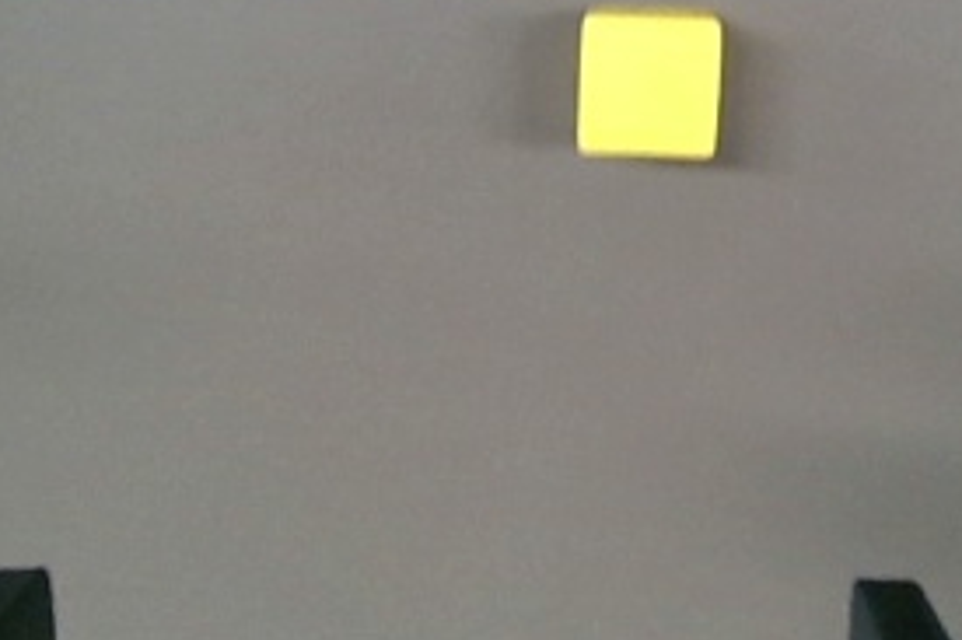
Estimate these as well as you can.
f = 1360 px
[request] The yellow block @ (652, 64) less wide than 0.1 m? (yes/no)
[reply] yes
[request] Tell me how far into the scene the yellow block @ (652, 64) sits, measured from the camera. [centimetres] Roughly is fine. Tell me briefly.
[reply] In camera coordinates, the yellow block @ (652, 64) has a depth of 48 cm.
